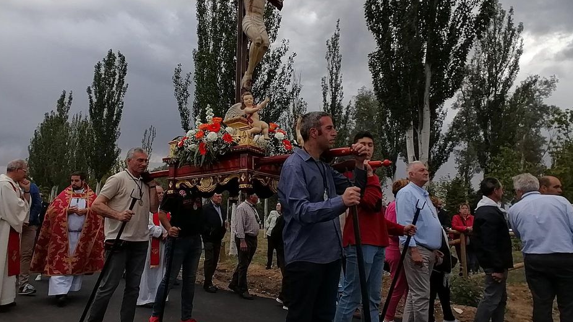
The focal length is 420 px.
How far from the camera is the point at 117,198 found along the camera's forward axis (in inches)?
156

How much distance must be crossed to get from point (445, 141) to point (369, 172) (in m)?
14.6

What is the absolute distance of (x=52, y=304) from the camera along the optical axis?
5.48 meters

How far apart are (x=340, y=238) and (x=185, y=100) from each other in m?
14.0

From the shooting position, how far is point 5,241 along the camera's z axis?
16.4ft

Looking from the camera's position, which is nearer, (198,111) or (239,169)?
(239,169)

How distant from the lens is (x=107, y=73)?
20932mm

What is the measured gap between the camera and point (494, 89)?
71.2 ft

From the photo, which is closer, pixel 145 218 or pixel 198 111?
pixel 145 218

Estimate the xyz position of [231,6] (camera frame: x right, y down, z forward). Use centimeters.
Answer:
(-186, -522, 1382)

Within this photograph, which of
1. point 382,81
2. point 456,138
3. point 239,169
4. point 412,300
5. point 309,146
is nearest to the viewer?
point 309,146

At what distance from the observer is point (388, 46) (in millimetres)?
13087

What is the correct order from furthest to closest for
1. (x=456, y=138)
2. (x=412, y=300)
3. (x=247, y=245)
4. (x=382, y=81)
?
1. (x=456, y=138)
2. (x=382, y=81)
3. (x=247, y=245)
4. (x=412, y=300)

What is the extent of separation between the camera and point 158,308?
14.6ft

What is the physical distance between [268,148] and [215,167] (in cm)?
59

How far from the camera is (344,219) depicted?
5.10 m

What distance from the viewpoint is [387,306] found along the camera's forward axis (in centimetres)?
403

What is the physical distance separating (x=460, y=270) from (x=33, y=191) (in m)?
8.52

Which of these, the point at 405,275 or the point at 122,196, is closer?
the point at 122,196

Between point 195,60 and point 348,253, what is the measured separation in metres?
11.9

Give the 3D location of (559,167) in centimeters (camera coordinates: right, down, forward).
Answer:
(1134, 27, 1828)

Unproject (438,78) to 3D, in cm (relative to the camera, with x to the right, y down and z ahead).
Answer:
(452, -249, 1278)

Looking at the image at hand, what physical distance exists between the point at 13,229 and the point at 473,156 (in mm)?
31274
